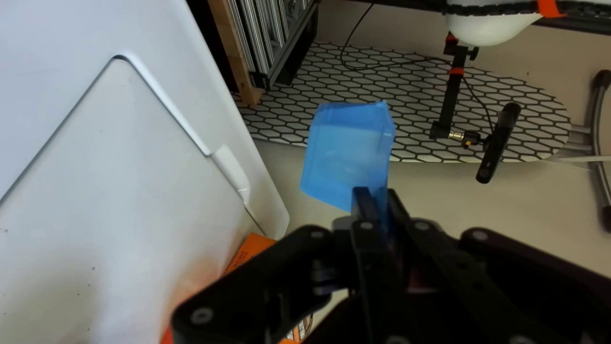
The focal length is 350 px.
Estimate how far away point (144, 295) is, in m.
0.37
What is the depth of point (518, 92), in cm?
90.4
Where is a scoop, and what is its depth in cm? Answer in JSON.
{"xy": [347, 153], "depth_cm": 17.7}
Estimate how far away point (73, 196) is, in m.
0.27
